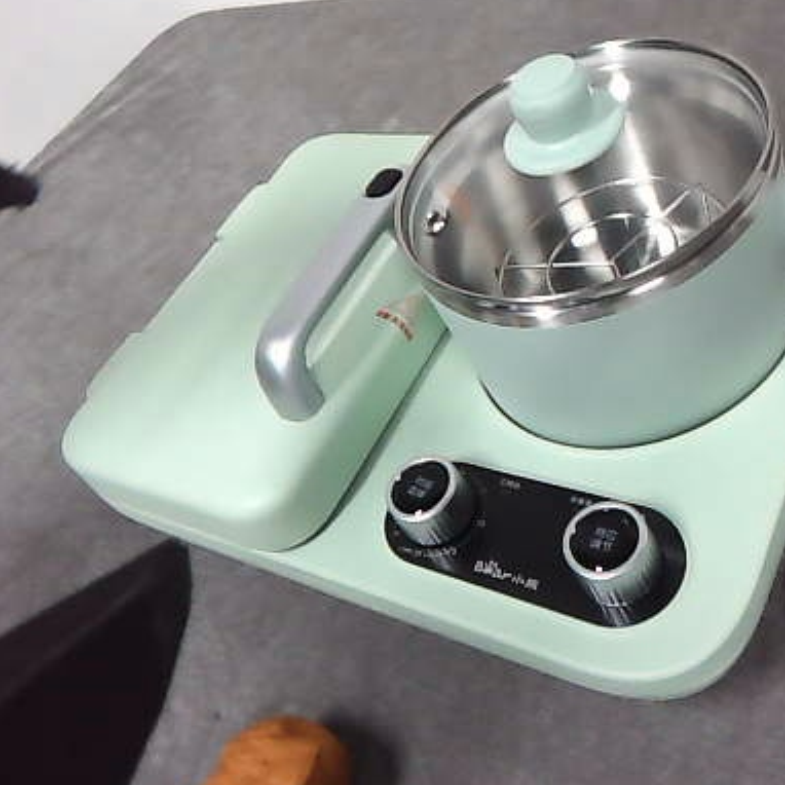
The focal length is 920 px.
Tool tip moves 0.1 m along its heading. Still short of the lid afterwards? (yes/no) yes
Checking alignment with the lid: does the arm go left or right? right
